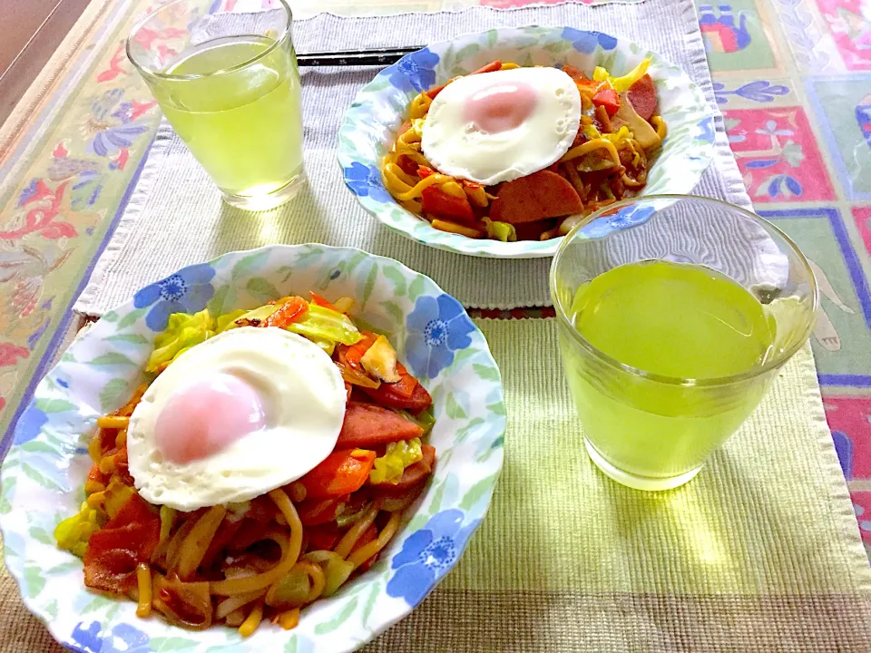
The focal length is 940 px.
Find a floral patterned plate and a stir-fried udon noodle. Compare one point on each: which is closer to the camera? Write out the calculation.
Floral patterned plate: pixel (523, 51), depth ≈ 58.5 cm
Stir-fried udon noodle: pixel (273, 522), depth ≈ 38.0 cm
Depths: 38.0 < 58.5
Answer: stir-fried udon noodle
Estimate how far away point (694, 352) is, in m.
0.381
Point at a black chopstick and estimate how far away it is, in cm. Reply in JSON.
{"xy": [356, 57], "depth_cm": 64.1}
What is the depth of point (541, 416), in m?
0.436
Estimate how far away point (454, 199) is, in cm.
49.3
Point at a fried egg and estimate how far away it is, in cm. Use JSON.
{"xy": [234, 419], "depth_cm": 38.2}
